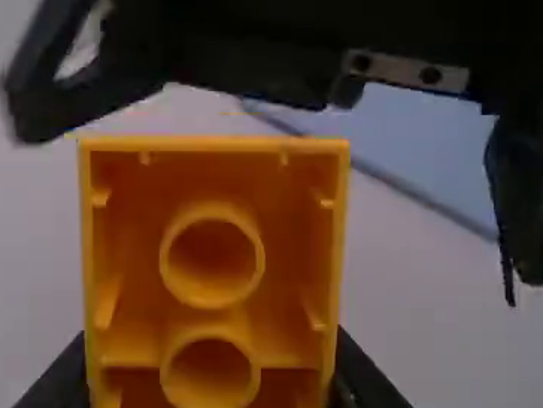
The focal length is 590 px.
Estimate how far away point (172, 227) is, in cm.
6.9
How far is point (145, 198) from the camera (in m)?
0.073
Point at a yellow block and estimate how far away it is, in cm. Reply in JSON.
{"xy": [214, 235], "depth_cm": 7.5}
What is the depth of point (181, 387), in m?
0.072
